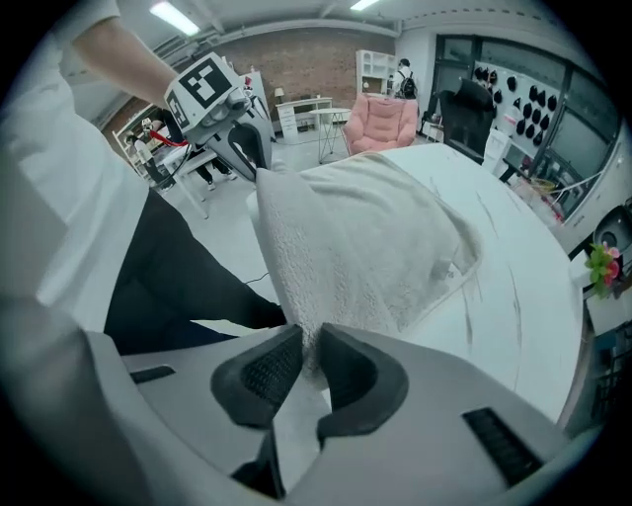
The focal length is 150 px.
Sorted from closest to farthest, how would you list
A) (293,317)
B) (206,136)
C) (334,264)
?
(293,317) → (334,264) → (206,136)

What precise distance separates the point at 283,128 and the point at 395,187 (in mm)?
3611

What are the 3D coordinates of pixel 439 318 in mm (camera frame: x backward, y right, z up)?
(-118, 130, -71)

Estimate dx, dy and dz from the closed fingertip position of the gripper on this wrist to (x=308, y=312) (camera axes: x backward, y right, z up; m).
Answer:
(-0.005, 0.003, 0.004)

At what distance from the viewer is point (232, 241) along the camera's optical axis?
1.284m

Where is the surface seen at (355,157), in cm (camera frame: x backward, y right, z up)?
(-31.6, 10.1, 22.0)

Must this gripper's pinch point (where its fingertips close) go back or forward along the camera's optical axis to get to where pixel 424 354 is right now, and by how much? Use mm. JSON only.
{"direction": "back", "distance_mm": 54}

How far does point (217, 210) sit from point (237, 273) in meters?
1.010

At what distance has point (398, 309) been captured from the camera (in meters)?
0.131

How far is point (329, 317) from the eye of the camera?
112 millimetres

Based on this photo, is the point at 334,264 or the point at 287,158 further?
the point at 287,158

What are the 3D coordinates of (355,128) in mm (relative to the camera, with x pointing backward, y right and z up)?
(-1157, 390, 1143)

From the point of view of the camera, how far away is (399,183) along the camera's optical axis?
9.59 inches

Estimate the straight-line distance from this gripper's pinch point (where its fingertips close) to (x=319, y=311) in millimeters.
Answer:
14

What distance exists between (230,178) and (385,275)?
252.0cm

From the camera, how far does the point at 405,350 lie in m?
0.060

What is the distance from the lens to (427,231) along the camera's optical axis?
0.178 meters

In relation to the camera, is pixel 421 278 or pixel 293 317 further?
pixel 421 278

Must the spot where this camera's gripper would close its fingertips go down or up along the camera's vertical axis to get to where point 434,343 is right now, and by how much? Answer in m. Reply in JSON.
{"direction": "down", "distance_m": 0.039}

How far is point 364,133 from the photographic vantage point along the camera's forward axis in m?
1.314

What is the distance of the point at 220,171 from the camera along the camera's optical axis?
6.434 feet

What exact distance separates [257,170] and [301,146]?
279.2 cm

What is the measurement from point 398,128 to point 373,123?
267mm

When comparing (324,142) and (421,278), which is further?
(324,142)

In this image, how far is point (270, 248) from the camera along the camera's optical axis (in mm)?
137

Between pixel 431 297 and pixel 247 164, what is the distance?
1.000ft

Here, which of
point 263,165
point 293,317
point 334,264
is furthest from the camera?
point 263,165
